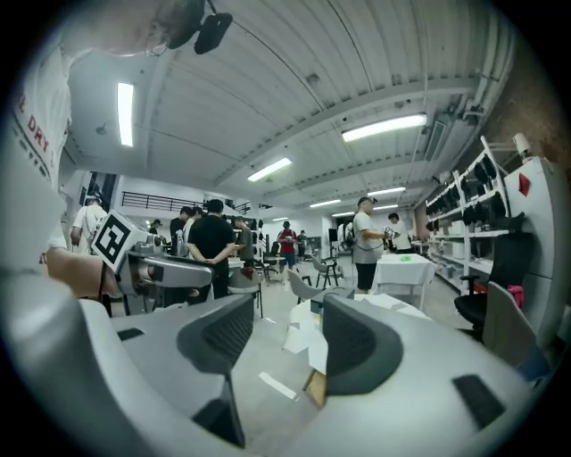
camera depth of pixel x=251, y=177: 113.5 inches
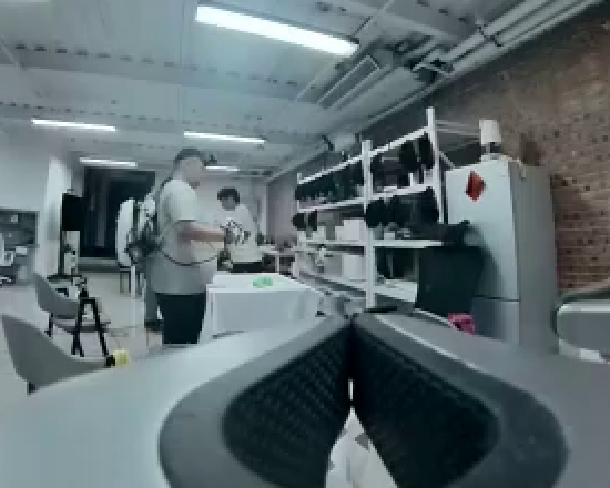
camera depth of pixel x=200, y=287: 83.1 inches
